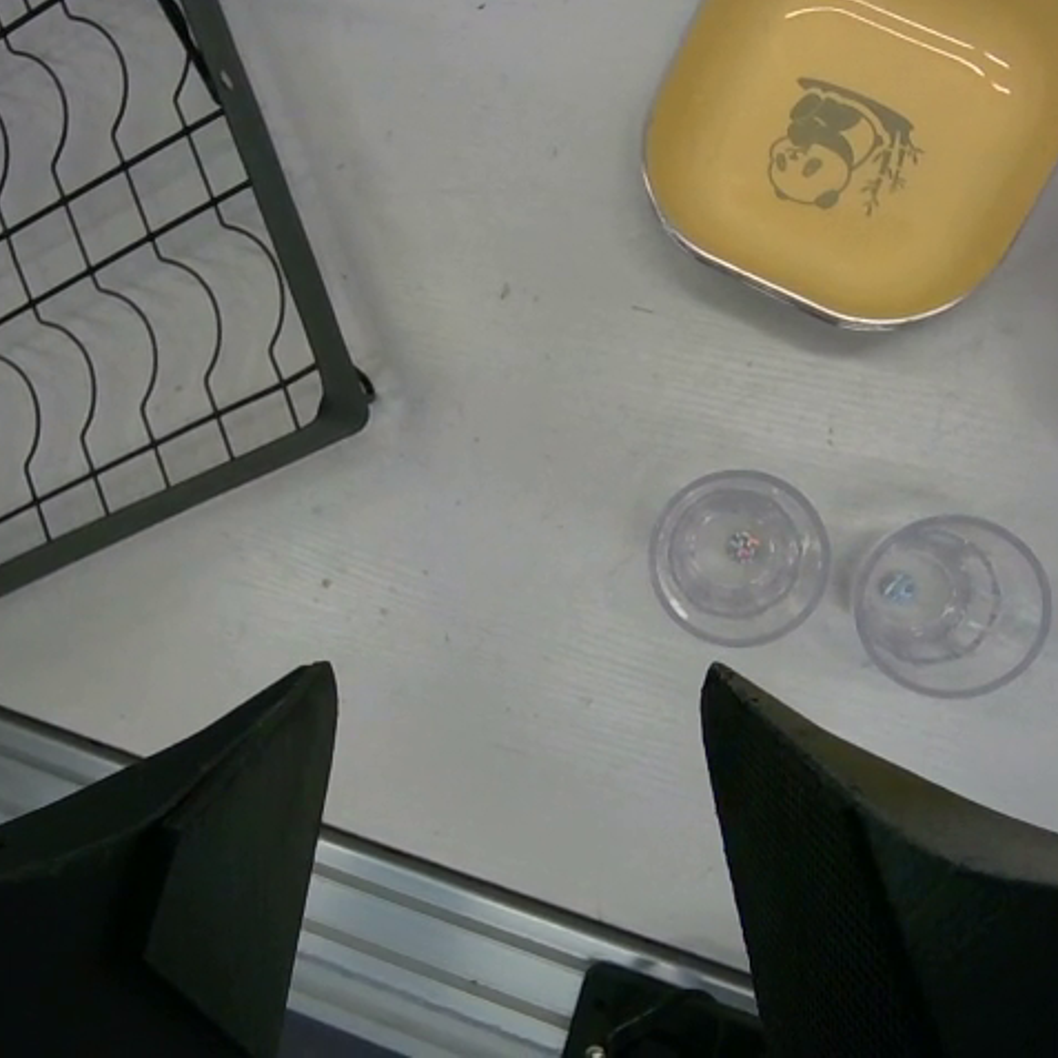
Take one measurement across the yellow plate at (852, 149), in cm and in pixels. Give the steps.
Actual size ≈ 14.7 cm
Edge pixels: (646, 159), (1056, 159)
Size in pixels = 1056 - 646 = 410 px
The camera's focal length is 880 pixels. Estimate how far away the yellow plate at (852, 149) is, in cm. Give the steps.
Distance = focal length * actual size / size in pixels = 880 * 14.7 / 410 = 31.6 cm
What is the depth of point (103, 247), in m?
0.414
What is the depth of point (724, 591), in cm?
37.9
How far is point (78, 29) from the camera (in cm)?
41.0
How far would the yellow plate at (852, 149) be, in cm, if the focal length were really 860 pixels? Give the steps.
Distance = focal length * actual size / size in pixels = 860 * 14.7 / 410 = 30.8 cm
